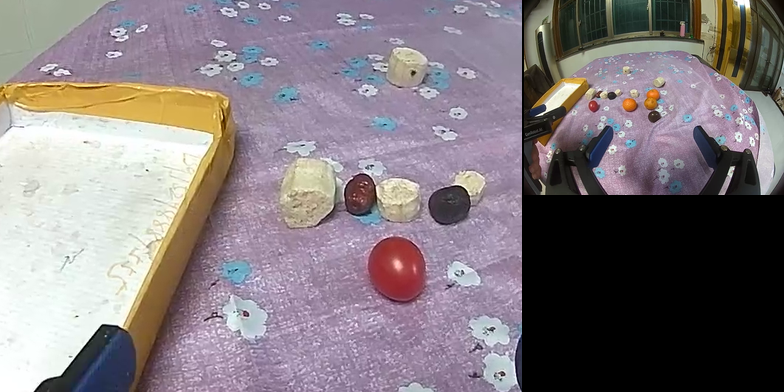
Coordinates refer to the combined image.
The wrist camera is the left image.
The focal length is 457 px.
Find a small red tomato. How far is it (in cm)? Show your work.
Pixel: (395, 268)
Endpoints: (396, 236), (396, 301)
Apparent size = 301 - 236 = 65 px
Real size ~ 3.2 cm
Depth = focal length * real size / apparent size = 457 * 3.2 / 65 = 22.5 cm
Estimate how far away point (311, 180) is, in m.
0.252
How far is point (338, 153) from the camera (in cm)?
31.2
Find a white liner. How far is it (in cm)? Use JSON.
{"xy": [122, 214], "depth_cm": 26.1}
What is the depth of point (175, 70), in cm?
42.1
